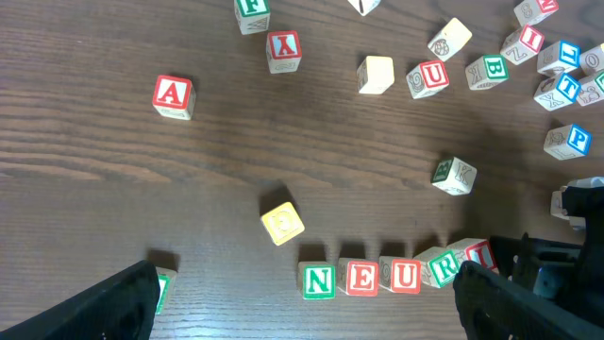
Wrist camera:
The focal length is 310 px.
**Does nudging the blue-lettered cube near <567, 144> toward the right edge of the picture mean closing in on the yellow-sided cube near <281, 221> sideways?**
no

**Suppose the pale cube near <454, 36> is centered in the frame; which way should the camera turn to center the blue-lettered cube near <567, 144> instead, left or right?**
right

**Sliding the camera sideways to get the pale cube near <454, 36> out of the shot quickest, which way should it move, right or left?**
left

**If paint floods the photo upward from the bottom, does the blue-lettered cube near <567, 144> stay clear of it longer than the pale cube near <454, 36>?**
no

